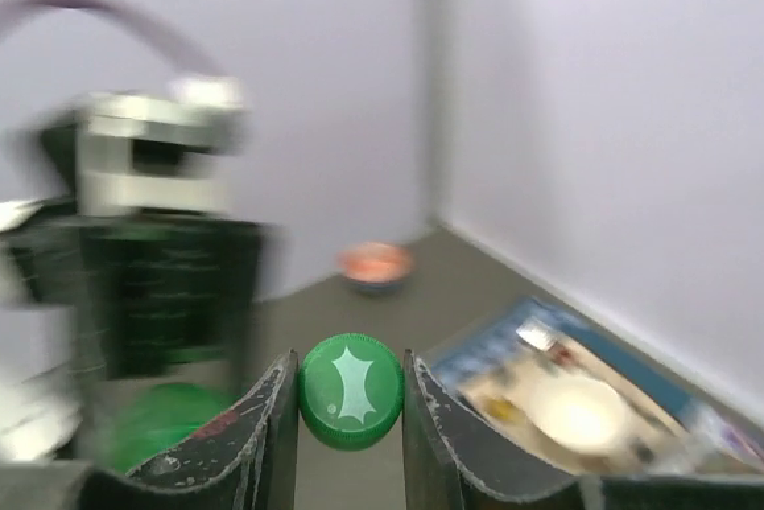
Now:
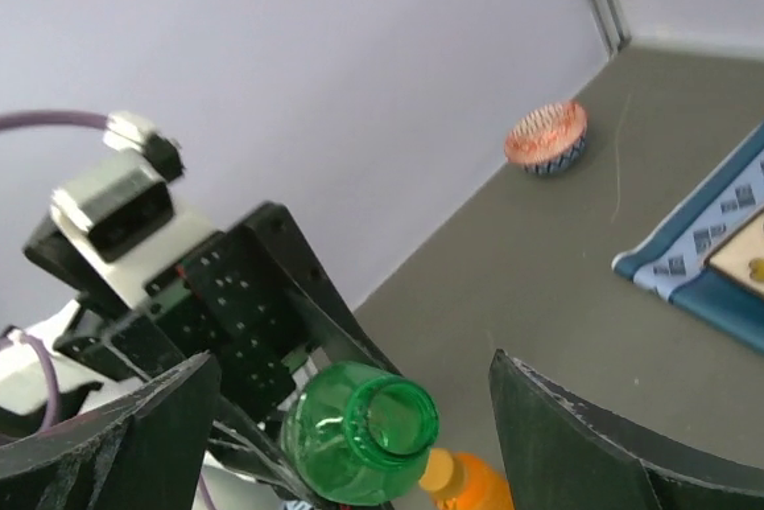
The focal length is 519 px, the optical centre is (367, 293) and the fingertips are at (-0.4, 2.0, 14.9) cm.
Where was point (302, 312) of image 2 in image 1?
[222, 323]
